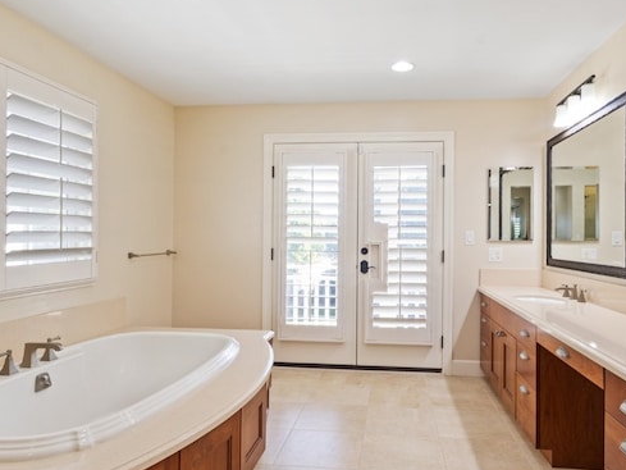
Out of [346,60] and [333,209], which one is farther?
[333,209]

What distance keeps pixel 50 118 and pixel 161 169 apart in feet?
4.11

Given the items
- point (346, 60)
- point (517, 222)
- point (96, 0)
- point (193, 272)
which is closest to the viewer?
point (96, 0)

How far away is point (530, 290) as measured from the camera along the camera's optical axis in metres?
2.95

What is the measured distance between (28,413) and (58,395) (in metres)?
0.16

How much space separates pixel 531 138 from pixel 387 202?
1358mm

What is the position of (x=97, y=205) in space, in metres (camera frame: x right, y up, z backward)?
(-1.43, 0.20, -2.72)

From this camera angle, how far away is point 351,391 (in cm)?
303

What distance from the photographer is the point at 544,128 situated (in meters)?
3.13

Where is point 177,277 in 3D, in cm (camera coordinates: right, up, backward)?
(-126, -40, -377)

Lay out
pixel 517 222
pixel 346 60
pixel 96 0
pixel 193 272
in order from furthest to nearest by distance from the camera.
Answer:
1. pixel 193 272
2. pixel 517 222
3. pixel 346 60
4. pixel 96 0

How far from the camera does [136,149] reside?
3.19 m

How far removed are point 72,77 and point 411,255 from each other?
2746 millimetres

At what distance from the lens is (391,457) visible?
2.11 m

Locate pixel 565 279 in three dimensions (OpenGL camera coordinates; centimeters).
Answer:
(185, -33, -268)

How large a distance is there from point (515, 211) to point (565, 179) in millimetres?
553

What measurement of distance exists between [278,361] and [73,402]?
5.76 ft

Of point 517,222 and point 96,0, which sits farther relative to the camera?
point 517,222

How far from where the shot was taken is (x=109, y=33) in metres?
2.39

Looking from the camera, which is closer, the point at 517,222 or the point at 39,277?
the point at 39,277

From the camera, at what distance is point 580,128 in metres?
2.47

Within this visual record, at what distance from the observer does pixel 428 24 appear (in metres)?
2.12

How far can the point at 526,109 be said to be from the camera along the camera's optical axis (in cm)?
319
